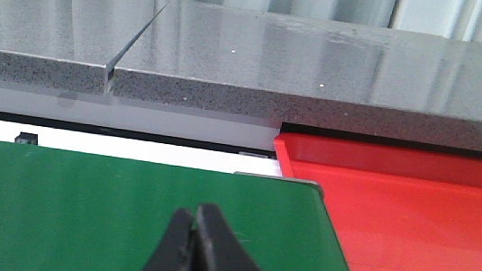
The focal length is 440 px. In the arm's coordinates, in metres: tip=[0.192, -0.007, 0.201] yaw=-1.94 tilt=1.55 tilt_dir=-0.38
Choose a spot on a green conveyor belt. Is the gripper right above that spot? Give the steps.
Green conveyor belt: pixel (11, 209)
Where the gripper would land: below the image
Gap right in the image ≈ -0.116 m
Gap up in the image ≈ 0.165 m
Image right, in the arm's axes = (cos(yaw), sin(yaw)) = (cos(-1.94), sin(-1.94)) = (-0.361, -0.933)
Image up, in the arm's axes = (-sin(yaw), cos(yaw)) = (0.933, -0.361)
Move = gap right · image right + gap up · image up = -0.116 · (-0.361, -0.933) + 0.165 · (0.933, -0.361) = (0.196, 0.049) m
Target = tip + move = (0.192, -0.007) + (0.196, 0.049) = (0.388, 0.042) m
Distance to move = √(0.196² + 0.049²) = 0.202 m
Lined up (within 0.02 m)? 0.202 ≥ 0.02, so no
